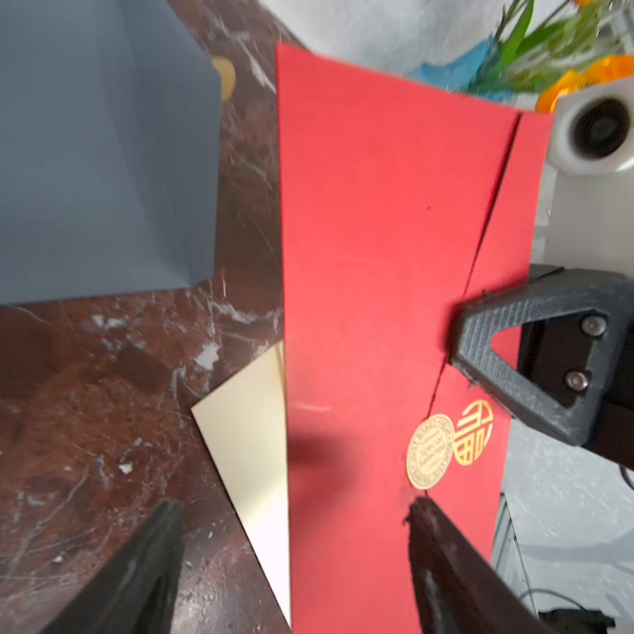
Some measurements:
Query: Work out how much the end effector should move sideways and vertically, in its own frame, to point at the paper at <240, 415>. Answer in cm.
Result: 3.8 centimetres to the left; 8.0 centimetres down
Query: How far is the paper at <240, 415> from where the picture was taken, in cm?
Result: 24.5 centimetres
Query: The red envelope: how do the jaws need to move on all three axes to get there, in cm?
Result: 3.2 centimetres to the right; 7.8 centimetres up; 4.3 centimetres forward
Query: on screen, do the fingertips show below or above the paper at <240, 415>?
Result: below
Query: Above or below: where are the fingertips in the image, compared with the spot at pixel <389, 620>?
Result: above
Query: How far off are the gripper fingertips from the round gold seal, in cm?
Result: 5.6 centimetres
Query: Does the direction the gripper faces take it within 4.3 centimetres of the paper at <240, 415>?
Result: no
